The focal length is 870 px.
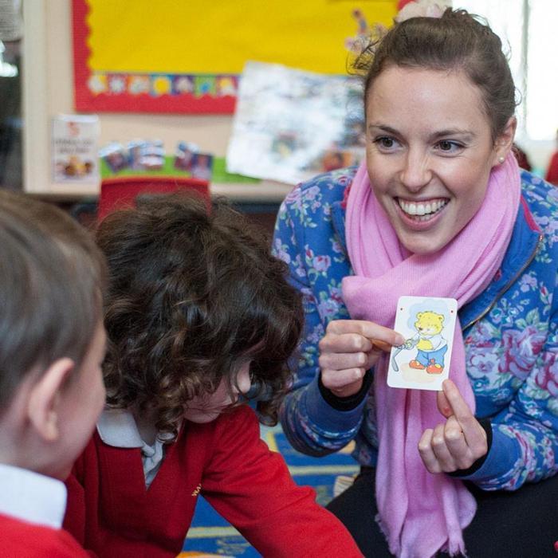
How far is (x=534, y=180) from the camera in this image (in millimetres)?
1682

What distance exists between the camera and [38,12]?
129 inches

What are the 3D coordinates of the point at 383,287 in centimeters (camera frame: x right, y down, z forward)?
(18, 1, 154)

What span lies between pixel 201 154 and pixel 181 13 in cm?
54

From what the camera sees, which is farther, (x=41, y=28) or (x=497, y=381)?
(x=41, y=28)

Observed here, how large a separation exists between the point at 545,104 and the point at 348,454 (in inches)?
97.1

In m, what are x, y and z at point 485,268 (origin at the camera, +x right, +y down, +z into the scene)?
(0.36, -0.02, 1.52)

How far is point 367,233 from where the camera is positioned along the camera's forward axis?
1629 mm

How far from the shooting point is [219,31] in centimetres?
338

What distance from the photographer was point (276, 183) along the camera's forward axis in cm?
347

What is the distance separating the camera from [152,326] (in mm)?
1214

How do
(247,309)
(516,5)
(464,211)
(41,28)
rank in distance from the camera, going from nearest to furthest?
(247,309) → (464,211) → (41,28) → (516,5)

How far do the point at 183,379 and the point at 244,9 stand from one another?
8.05 feet

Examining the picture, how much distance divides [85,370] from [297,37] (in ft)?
9.10

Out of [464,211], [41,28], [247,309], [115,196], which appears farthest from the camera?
[41,28]

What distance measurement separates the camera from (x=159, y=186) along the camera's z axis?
7.24 ft

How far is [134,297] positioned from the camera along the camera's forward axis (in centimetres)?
121

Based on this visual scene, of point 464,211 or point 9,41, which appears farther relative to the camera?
point 9,41

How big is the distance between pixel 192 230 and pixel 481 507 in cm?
75

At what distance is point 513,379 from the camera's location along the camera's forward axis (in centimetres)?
160

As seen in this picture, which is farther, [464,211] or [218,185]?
[218,185]

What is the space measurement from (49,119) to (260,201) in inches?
34.1

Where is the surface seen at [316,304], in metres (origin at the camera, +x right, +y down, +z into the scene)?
(0.07, 0.05, 1.71)
